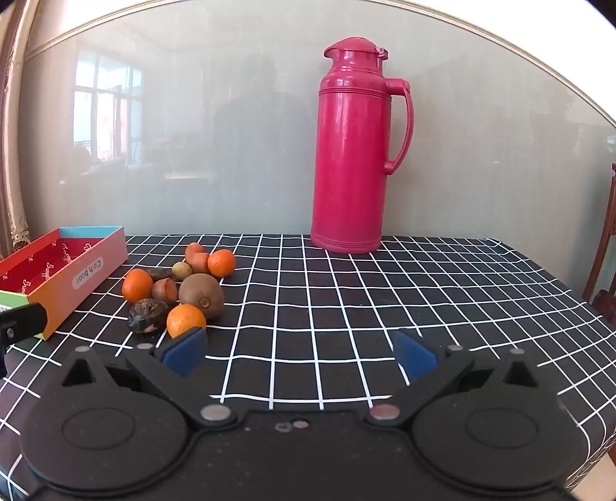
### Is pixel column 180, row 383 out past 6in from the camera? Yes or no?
No.

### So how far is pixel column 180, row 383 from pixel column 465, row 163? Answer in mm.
About 691mm.

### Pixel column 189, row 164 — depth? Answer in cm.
About 53.3cm.

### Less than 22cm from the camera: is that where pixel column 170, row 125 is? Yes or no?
No.

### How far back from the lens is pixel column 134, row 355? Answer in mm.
About 72mm.

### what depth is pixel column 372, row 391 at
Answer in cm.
About 21.4cm.

